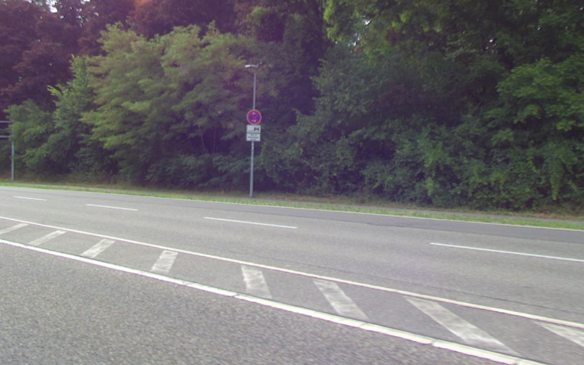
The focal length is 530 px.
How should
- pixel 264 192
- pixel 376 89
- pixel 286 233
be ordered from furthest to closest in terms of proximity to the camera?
1. pixel 264 192
2. pixel 376 89
3. pixel 286 233

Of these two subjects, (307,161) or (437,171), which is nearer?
(437,171)

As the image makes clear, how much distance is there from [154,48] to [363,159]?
38.3 ft

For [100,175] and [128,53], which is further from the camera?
[100,175]

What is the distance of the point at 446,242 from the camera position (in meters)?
9.39

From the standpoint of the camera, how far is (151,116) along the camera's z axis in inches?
999

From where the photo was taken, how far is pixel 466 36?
939 inches

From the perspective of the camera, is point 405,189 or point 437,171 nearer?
point 437,171

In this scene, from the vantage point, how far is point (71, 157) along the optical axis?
3531 cm

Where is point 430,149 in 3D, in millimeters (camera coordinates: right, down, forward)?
(4496, -1070, 17488)

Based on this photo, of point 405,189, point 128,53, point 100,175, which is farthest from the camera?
point 100,175

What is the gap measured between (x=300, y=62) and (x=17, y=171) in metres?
29.9

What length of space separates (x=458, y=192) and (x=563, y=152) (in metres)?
3.19

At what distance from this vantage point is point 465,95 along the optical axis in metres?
20.0

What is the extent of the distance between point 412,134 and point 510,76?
13.6ft

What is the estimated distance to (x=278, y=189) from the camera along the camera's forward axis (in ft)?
88.0

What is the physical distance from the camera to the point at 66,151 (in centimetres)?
3381

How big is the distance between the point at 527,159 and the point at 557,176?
4.01ft

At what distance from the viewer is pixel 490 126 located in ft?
59.7

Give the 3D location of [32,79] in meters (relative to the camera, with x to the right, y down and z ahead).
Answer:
(-18.37, -7.03, 36.06)

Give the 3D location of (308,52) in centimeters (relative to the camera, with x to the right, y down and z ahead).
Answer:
(72, -570, 2359)

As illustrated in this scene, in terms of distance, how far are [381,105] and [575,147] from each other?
6.10 metres

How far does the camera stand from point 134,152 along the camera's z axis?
29.5 m
